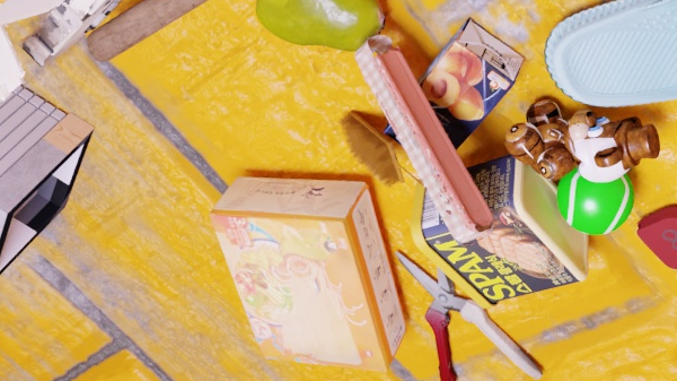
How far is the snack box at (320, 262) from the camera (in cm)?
103.1
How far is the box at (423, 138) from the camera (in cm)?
83.8
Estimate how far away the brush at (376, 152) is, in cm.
91.2
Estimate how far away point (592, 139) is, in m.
0.804
